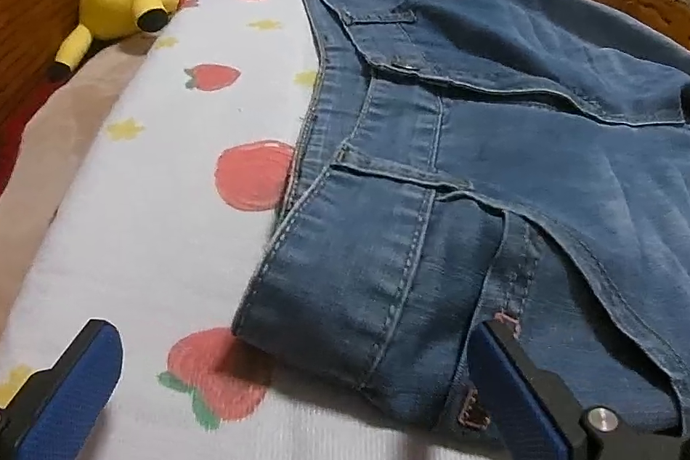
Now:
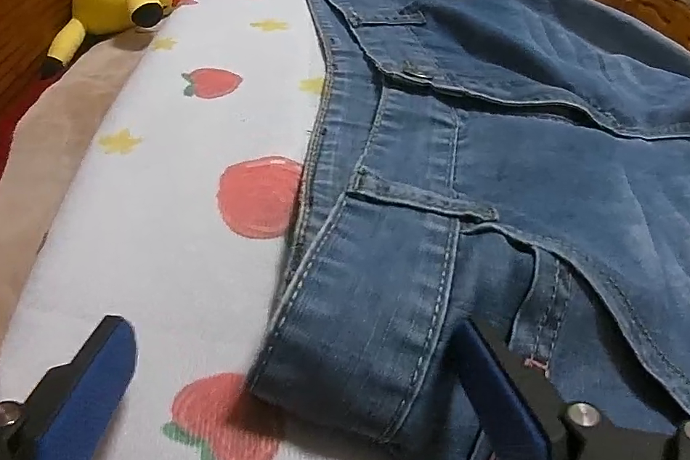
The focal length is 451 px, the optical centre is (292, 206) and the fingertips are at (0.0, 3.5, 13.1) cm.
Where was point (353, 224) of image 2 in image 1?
[335, 192]
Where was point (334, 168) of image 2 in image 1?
[323, 150]
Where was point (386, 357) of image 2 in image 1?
[359, 302]
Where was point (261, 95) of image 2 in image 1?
[258, 87]
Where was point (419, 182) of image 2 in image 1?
[400, 159]
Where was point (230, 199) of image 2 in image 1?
[226, 177]
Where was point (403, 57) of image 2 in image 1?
[392, 51]
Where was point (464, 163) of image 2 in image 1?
[446, 145]
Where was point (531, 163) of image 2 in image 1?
[511, 145]
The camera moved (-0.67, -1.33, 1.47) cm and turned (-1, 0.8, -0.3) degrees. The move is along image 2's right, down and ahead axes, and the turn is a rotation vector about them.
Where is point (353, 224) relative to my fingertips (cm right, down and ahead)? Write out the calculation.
Same point in image 1: (335, 192)
Lens distortion: small
Without the rotation = (335, 192) rotated by (1, -0.8, 0.3) degrees = (329, 184)
Shift in y = 184 - 224 = -40 px
Pixels from centre = 184 - 206 = -22 px
Depth = (focal length × move down - pixels from centre × move ahead) / shift = (451 × (-1.33) - (-22) × 1.47) / (-40) = (-599.83 - (-32.34)) / (-40) = -567.49 / (-40) = 14.2 cm
Right of the camera = (x - centre x) × depth / focal length = (353 - 292) × 14.2 / 451 = 1.9 cm
Down from the camera = (y - centre y) × depth / focal length = (224 - 206) × 14.2 / 451 = 0.6 cm
From the fingertips = (right, down, depth) - fingertips = (1.9, 0.6, 14.2) - (0.0, 3.5, 13.1) = (1.9, -2.9, 1.1) cm
Between the fingers? no
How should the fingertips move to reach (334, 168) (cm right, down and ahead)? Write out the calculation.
Same point in image 1: (323, 150)
Lens distortion: small
Without the rotation = (323, 150) rotated by (1, -0.8, 0.3) degrees = (317, 142)
Shift in y = 142 - 168 = -26 px
Pixels from centre = 142 - 206 = -64 px
Depth = (focal length × move down - pixels from centre × move ahead) / shift = (451 × (-1.33) - (-64) × 1.47) / (-26) = (-599.83 - (-94.08)) / (-26) = -505.75 / (-26) = 19.5 cm
Right of the camera = (x - centre x) × depth / focal length = (334 - 292) × 19.5 / 451 = 1.8 cm
Down from the camera = (y - centre y) × depth / focal length = (168 - 206) × 19.5 / 451 = -1.6 cm
From the fingertips = (right, down, depth) - fingertips = (1.8, -1.6, 19.5) - (0.0, 3.5, 13.1) = (1.8, -5.1, 6.4) cm
Between the fingers? no
